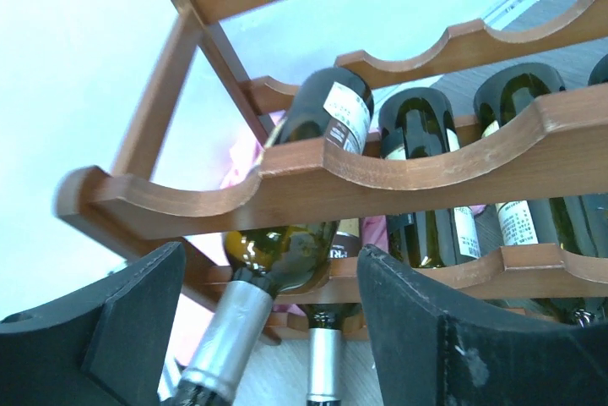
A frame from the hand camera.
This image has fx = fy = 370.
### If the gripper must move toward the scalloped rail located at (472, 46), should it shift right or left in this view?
Right.

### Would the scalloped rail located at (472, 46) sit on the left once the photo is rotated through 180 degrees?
Yes.

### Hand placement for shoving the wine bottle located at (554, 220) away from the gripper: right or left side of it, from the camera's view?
Left.

